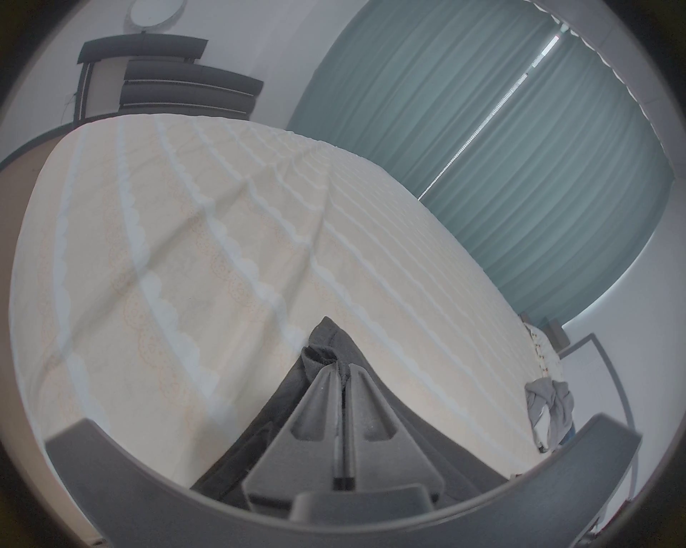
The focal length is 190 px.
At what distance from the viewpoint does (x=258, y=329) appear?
129 mm

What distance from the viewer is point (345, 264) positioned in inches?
9.41

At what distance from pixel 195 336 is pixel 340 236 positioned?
22.0cm

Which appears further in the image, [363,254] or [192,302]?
[363,254]

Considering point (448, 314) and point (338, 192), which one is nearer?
point (448, 314)

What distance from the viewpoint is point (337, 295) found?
199 millimetres

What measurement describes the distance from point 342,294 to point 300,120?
2.20 m

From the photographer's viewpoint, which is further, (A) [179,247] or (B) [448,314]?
(B) [448,314]

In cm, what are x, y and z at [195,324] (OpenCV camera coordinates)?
(-10.2, 3.5, 10.5)

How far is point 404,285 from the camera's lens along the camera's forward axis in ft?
0.95

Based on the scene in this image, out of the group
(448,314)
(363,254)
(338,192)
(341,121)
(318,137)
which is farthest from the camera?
(318,137)

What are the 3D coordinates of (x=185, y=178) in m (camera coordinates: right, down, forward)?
(-0.196, -0.119, 0.172)

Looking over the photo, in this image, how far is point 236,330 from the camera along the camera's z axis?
120 millimetres

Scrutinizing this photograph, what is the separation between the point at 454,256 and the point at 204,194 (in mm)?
736

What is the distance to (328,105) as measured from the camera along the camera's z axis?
1.37m

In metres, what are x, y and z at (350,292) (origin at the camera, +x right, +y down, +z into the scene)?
(0.009, 0.021, 0.213)

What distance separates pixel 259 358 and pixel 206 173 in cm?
24.9

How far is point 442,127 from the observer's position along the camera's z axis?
1.02m

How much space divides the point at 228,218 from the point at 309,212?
0.391 feet

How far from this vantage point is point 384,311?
0.738 feet

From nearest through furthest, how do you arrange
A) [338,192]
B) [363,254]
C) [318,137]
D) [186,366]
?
[186,366] → [363,254] → [338,192] → [318,137]

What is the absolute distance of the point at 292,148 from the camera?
0.42 m

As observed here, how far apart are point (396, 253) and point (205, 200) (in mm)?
311
